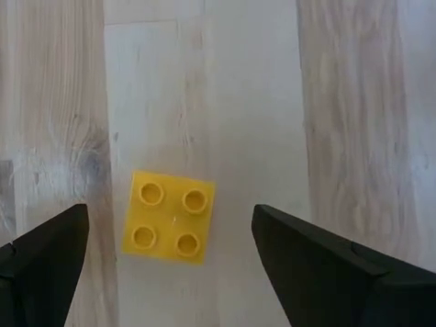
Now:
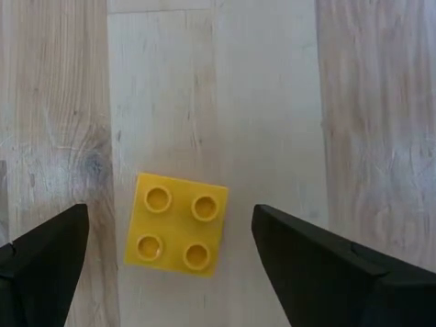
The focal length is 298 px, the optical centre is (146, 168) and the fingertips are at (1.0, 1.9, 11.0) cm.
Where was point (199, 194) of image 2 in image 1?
[189, 188]
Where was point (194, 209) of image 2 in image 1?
[184, 203]
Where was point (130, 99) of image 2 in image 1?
[126, 103]
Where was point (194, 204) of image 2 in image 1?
[184, 198]
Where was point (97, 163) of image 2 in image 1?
[96, 162]
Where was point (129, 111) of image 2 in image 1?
[126, 113]
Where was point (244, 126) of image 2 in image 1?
[232, 126]
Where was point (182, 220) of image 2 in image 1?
[173, 212]
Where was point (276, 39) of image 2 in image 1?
[262, 44]
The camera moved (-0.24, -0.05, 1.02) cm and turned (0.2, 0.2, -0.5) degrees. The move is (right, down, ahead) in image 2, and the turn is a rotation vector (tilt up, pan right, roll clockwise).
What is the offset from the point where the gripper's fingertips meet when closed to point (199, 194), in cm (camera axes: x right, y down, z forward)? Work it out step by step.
Same point in image 1: (189, 188)
Lens distortion: small
Corrected for the turn = (189, 188) rotated by (-0.2, -0.2, 0.5) degrees = (188, 189)
Shift in x = 188 - 199 = -11 px
Pixels from centre = 188 - 146 = 42 px
Depth = (focal length * move right - pixels from centre * move ahead) / shift = (298 * (-0.24) - 42 * 1.02) / (-11) = (-71.52 - 42.84) / (-11) = -114.36 / (-11) = 10.4 cm
Right of the camera = (x - centre x) * depth / focal length = (199 - 146) * 10.4 / 298 = 1.8 cm
Down from the camera = (y - centre y) * depth / focal length = (194 - 168) * 10.4 / 298 = 0.9 cm
Offset = (right, down, depth) - fingertips = (1.8, 0.9, 10.4) - (1.0, 1.9, 11.0) = (0.8, -1.0, -0.6) cm
Is that point where the fingertips would close? maybe
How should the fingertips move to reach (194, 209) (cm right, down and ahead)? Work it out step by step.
Same point in image 1: (184, 203)
Lens distortion: small
Corrected for the turn = (184, 203) rotated by (-0.2, -0.2, 0.5) degrees = (183, 204)
Shift in x = 183 - 194 = -11 px
Pixels from centre = 183 - 146 = 37 px
Depth = (focal length * move right - pixels from centre * move ahead) / shift = (298 * (-0.24) - 37 * 1.02) / (-11) = (-71.52 - 37.74) / (-11) = -109.26 / (-11) = 9.9 cm
Right of the camera = (x - centre x) * depth / focal length = (194 - 146) * 9.9 / 298 = 1.6 cm
Down from the camera = (y - centre y) * depth / focal length = (209 - 168) * 9.9 / 298 = 1.4 cm
Offset = (right, down, depth) - fingertips = (1.6, 1.4, 9.9) - (1.0, 1.9, 11.0) = (0.6, -0.5, -1.1) cm
Is that point where the fingertips would close? yes
